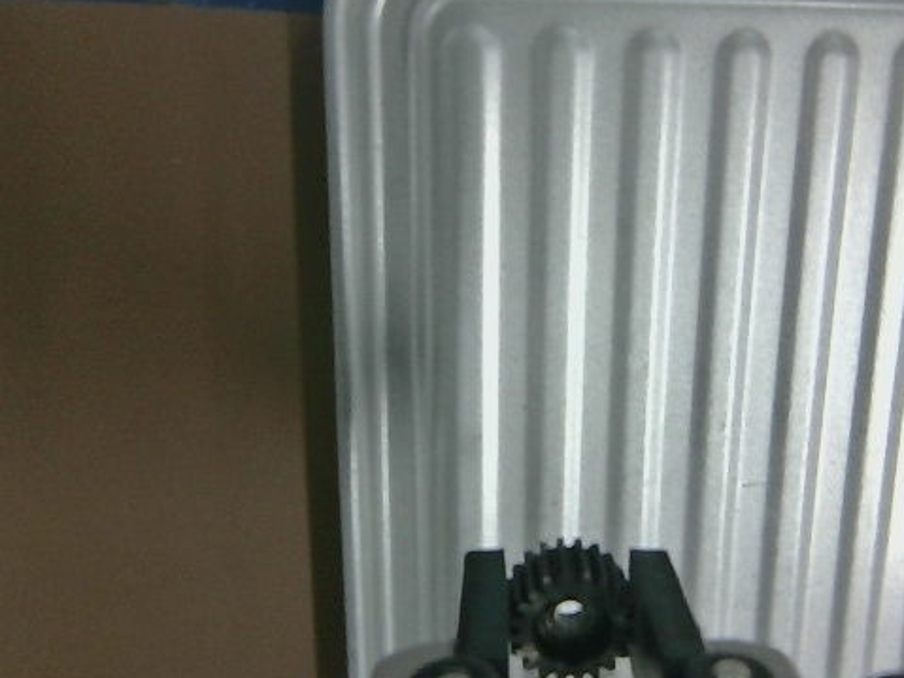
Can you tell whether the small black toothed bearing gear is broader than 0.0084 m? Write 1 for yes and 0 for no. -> 1
